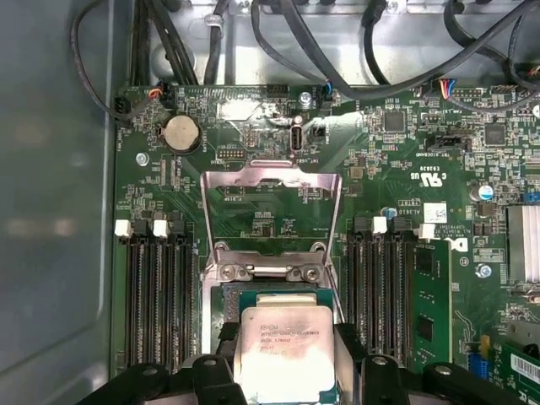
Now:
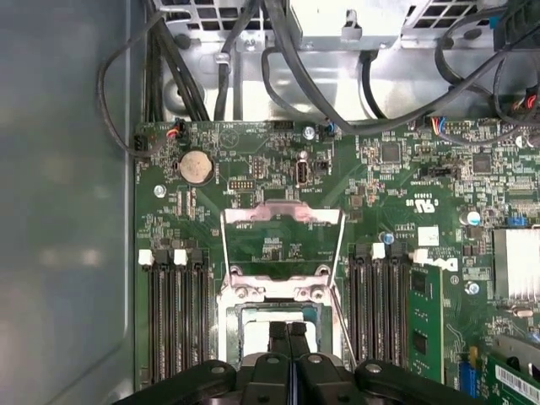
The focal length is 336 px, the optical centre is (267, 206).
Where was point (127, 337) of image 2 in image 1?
[102, 318]
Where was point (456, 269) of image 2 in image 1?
[465, 250]
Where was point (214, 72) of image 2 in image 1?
[206, 37]
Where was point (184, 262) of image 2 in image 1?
[164, 234]
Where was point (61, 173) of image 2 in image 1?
[19, 117]
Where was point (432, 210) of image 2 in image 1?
[439, 184]
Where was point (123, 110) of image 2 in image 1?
[104, 70]
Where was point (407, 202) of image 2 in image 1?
[412, 176]
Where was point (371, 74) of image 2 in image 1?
[374, 39]
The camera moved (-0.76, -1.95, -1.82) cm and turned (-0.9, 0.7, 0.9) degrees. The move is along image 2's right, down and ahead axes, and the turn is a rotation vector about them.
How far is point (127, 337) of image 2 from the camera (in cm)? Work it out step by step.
Match in image 1: (102, 318)
Lens distortion: small
With the camera's turn undone = (102, 318) rotated by (0.9, -0.7, -0.9) degrees = (99, 315)
Disparity in x = 99 - 127 = -28 px
Pixels from centre = 99 - 267 = -168 px
Depth = (focal length * move right - pixels from centre * move ahead) / disparity = (336 * (-0.76) - (-168) * (-1.82)) / (-28) = (-255.36 - 305.76) / (-28) = -561.12 / (-28) = 20.0 cm
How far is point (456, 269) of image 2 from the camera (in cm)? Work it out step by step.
Match in image 1: (465, 250)
Lens distortion: small
With the camera's turn undone = (465, 250) rotated by (0.9, -0.7, -0.9) degrees = (460, 241)
Disparity in y = 241 - 269 = -28 px
Pixels from centre = 241 - 206 = 35 px
Depth = (focal length * move down - pixels from centre * move ahead) / disparity = (336 * (-1.95) - 35 * (-1.82)) / (-28) = (-655.2 - (-63.7)) / (-28) = -591.5 / (-28) = 21.1 cm
